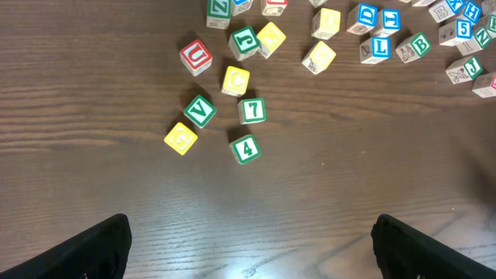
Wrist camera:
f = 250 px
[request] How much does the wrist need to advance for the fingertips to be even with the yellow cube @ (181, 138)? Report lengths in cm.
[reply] Around 20.7 cm forward.
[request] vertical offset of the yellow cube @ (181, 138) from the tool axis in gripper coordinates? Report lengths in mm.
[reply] Go 62 mm down.
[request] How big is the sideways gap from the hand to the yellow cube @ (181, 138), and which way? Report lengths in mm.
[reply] Estimate: 83 mm left.
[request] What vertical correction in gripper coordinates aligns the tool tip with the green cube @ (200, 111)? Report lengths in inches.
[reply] Move 1.3 in down.
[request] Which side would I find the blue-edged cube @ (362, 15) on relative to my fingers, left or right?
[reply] Easy: right.
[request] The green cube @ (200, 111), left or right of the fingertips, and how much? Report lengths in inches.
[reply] Roughly 2.4 in left.
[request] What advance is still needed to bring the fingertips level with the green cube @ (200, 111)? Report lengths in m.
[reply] Something like 0.227 m.
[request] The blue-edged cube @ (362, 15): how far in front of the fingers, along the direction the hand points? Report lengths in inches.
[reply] Something like 13.2 in.
